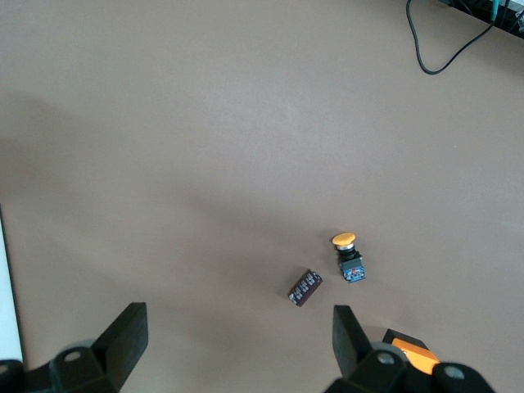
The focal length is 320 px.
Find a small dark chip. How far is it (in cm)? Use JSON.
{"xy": [309, 282], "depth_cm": 54.3}
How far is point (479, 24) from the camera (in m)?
0.512
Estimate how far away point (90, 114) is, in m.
0.542
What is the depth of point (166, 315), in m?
0.583
